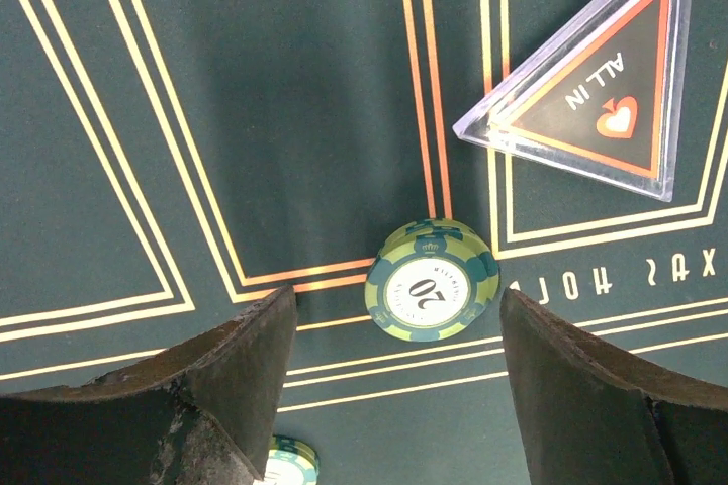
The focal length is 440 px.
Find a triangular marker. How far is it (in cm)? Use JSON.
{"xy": [580, 113], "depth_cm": 11.9}
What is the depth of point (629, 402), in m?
0.069
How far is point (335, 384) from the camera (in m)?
0.174
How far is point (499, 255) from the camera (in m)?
0.150
